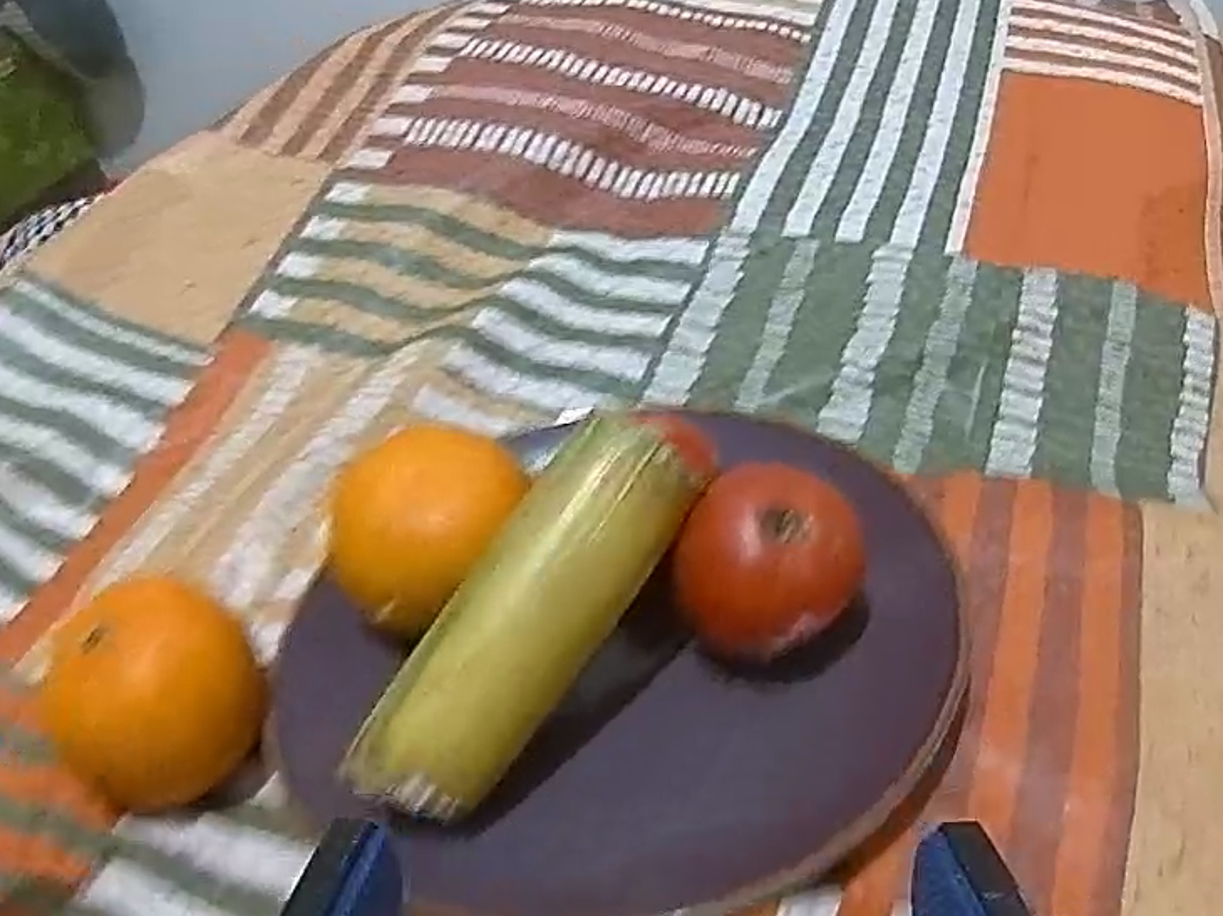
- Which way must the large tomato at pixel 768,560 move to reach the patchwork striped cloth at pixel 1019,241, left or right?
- Right
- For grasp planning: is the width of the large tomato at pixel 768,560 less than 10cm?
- Yes
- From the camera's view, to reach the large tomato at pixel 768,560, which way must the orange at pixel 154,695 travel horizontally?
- Right
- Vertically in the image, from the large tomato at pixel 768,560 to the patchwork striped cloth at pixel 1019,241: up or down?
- Up
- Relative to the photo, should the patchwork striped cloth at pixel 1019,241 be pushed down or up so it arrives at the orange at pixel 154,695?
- Down
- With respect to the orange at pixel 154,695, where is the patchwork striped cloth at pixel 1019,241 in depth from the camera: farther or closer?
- Farther
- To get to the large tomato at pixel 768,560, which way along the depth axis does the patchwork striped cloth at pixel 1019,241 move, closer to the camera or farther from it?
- Closer
